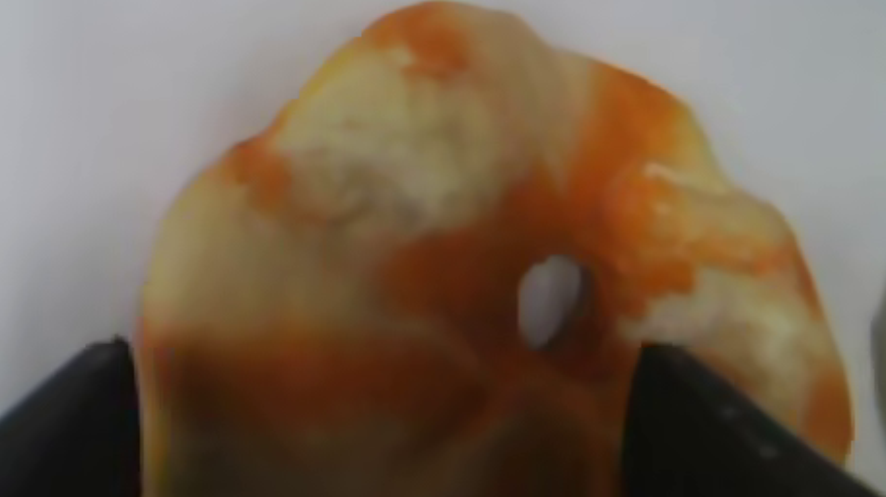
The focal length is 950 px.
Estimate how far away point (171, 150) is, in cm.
14.5
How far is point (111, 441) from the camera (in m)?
0.108
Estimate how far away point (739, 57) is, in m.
0.153
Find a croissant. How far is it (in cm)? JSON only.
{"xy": [480, 311], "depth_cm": 12.4}
